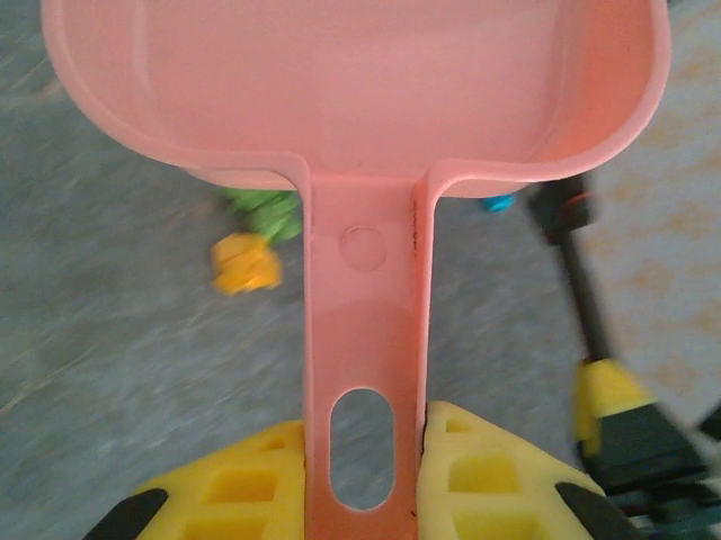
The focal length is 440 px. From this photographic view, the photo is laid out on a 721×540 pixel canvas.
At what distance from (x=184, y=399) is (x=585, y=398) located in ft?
0.895

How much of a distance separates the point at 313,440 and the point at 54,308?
234 mm

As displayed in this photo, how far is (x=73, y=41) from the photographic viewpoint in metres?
0.091

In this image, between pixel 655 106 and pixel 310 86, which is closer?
pixel 655 106

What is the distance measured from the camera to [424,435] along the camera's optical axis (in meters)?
0.082

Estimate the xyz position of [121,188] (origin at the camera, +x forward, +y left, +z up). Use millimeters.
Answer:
(287, 152, 54)

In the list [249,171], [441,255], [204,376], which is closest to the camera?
[249,171]

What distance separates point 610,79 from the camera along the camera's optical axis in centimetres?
10.9

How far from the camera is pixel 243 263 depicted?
317 mm

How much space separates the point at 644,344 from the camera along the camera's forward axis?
2.148 ft

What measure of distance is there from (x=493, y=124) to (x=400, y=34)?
1.40 inches

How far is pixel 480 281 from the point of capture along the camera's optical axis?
52.8cm

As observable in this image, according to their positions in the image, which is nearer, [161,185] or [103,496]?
[103,496]

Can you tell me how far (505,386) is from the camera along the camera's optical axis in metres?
0.515

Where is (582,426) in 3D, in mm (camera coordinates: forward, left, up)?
(305, -158, -108)

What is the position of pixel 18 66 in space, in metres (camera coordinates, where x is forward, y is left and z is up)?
(0.264, 0.202, 0.123)

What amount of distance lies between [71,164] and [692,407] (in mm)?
765

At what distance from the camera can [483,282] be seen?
1.745ft

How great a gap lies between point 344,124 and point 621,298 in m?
0.705

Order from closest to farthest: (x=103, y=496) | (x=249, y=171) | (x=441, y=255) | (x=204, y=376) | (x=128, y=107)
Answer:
(x=249, y=171)
(x=128, y=107)
(x=103, y=496)
(x=204, y=376)
(x=441, y=255)

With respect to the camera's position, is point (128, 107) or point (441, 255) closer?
point (128, 107)

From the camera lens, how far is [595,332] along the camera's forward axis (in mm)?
312

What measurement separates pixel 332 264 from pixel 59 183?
254 mm
